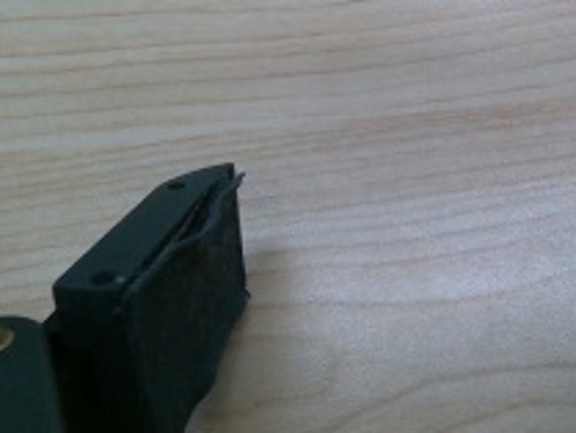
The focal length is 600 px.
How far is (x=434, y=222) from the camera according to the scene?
0.375 feet

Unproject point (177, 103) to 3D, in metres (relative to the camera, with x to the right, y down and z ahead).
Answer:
(-0.023, -0.025, 0.138)

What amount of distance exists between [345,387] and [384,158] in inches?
1.81

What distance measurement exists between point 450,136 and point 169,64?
6.6cm

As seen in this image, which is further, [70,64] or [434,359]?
[70,64]

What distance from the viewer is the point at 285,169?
0.126 metres

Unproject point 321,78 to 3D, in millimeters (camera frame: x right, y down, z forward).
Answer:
(8, -31, 134)

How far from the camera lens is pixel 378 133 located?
0.410ft

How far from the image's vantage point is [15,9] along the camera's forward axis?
0.521ft

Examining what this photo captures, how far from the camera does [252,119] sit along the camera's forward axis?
132 millimetres

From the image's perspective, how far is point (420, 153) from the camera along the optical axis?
0.398 ft

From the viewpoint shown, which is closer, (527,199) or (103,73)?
(527,199)

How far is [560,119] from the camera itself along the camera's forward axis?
0.387 ft

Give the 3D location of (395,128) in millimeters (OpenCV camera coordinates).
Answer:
(23, -19, 125)

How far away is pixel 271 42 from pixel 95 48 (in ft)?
0.136

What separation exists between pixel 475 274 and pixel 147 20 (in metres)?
0.098

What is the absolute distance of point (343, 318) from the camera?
0.110 meters

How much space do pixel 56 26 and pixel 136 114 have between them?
0.036 metres

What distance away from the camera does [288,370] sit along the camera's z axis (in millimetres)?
109

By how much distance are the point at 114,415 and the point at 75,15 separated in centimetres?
11.3

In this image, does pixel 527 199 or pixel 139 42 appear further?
pixel 139 42
